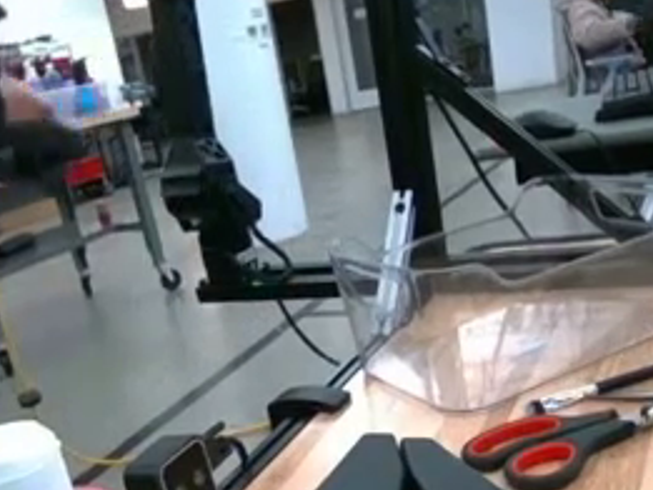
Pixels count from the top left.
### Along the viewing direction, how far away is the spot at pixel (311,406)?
0.606 metres

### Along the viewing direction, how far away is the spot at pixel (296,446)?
0.555 metres

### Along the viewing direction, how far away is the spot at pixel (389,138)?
0.799 metres

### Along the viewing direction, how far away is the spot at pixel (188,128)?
0.836 metres

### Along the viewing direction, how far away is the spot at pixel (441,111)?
0.821 metres

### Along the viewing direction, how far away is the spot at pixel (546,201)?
0.772 metres

